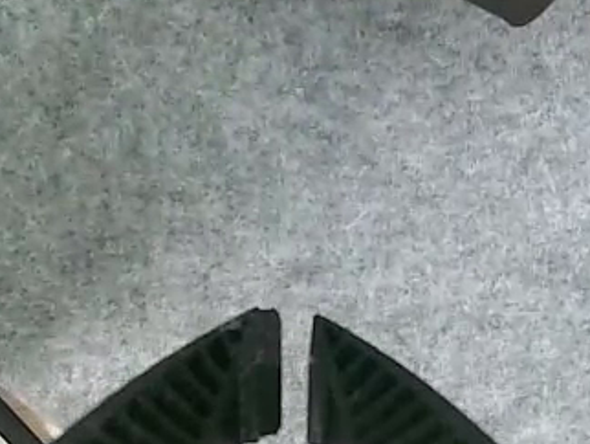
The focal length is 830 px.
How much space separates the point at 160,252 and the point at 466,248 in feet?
0.304

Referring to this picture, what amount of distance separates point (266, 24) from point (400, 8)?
0.122ft

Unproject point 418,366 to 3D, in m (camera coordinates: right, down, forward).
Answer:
(0.040, 0.046, 0.269)

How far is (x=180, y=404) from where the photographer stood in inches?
4.29

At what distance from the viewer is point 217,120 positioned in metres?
0.233

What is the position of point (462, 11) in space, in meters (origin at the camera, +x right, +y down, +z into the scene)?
(0.047, -0.058, 0.229)

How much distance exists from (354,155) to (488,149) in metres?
0.040

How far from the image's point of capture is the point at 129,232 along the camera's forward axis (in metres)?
0.242

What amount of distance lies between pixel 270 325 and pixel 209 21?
118mm

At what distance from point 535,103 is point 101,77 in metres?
0.124

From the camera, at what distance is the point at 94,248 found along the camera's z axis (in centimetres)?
24.3

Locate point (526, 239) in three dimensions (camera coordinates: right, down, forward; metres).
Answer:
(0.072, 0.005, 0.256)

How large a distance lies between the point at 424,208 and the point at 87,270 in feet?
0.332

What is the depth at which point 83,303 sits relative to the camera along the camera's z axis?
249mm

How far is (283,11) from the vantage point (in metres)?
0.223

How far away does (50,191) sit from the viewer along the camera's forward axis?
236mm

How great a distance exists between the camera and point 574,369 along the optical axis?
0.902 ft

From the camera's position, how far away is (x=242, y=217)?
244 millimetres
